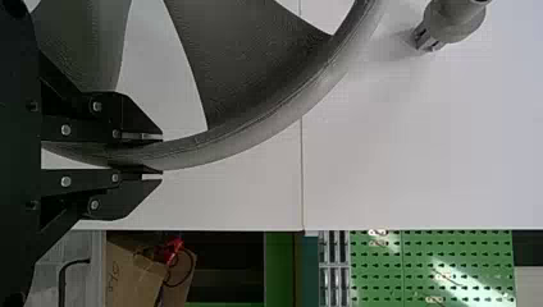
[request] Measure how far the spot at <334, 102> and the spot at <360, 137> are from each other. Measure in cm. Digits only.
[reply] 6.6
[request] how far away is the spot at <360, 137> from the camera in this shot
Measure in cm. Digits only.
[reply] 42.1
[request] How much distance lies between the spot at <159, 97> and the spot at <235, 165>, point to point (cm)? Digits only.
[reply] 16.1
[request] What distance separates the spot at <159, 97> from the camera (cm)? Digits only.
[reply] 43.3
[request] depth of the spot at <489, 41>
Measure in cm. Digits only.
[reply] 42.5
